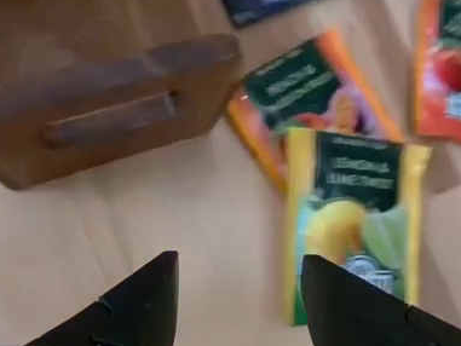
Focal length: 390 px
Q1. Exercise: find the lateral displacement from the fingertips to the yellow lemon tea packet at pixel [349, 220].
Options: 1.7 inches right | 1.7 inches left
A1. 1.7 inches right

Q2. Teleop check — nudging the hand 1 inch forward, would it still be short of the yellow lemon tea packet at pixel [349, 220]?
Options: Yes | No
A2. Yes

